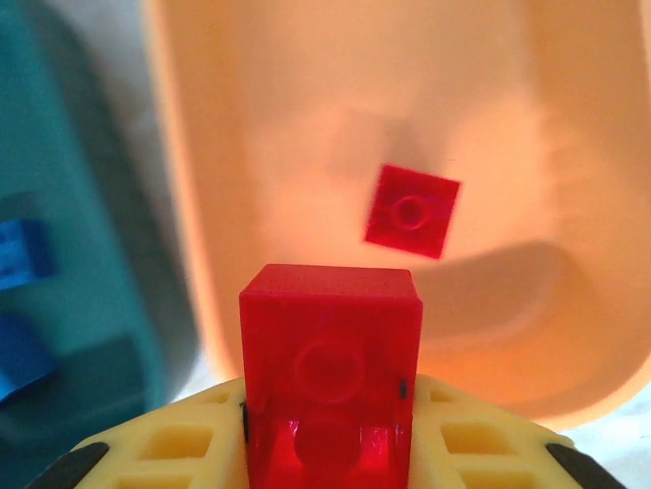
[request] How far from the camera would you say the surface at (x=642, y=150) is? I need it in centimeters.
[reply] Around 13.2 centimeters
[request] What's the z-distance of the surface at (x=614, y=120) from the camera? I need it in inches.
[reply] Around 5.5 inches
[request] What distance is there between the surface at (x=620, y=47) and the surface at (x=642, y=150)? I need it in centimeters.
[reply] Around 3.6 centimeters
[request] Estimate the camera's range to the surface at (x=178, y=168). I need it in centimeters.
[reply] Around 14.2 centimeters
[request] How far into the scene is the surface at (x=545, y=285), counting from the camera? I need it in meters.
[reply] Around 0.191 meters
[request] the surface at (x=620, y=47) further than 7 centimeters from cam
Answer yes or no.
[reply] Yes
